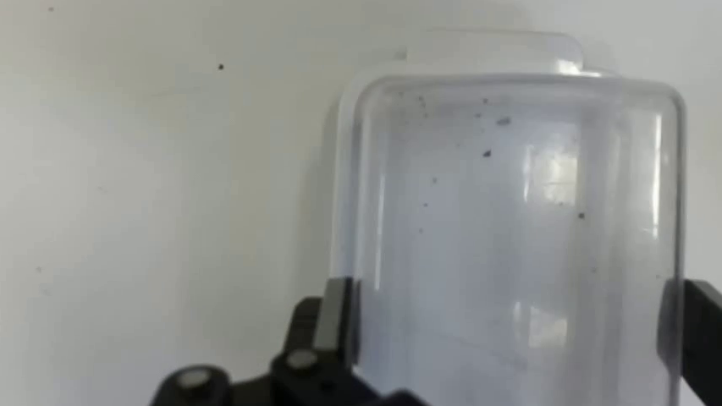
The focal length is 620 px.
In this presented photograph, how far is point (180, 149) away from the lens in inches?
9.35

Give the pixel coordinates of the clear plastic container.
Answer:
(519, 268)

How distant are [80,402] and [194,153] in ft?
0.346

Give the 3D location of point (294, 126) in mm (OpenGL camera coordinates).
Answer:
(-24, 28, -233)

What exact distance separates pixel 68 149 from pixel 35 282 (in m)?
0.053

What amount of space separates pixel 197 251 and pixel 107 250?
3.5 cm

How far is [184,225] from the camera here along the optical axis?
0.778 ft

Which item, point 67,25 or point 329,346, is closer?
point 329,346

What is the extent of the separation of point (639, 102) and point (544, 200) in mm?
40

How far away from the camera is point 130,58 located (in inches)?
9.44

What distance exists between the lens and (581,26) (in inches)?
8.74

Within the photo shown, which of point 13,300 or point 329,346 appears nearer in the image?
point 329,346

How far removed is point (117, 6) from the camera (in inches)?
9.47

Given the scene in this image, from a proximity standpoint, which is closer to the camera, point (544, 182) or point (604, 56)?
point (544, 182)

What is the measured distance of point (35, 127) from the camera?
0.244 metres

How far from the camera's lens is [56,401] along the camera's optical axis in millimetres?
242

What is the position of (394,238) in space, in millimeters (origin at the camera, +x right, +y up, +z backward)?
(11, -11, -192)

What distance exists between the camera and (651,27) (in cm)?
22.0
